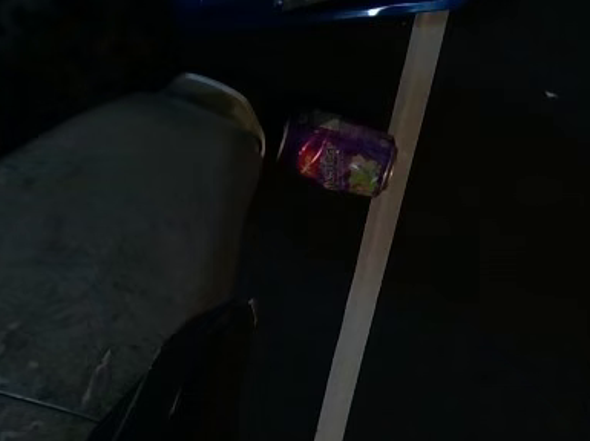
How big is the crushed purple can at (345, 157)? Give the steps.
Actual size ≈ 10.5 cm
Edges: (284, 135), (392, 174)
Size in the image = √((392 − 284)² + (174 − 135)²) = 115 px
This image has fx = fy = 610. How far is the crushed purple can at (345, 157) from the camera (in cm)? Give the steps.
Distance = focal length × actual size ÷ size in the image = 610 × 10.5 ÷ 115 = 55.7 cm
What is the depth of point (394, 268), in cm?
63.6
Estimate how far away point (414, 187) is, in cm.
61.7
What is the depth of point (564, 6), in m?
0.589
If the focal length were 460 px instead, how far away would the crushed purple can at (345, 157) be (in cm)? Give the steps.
Distance = focal length × actual size ÷ size in the image = 460 × 10.5 ÷ 115 = 42.0 cm
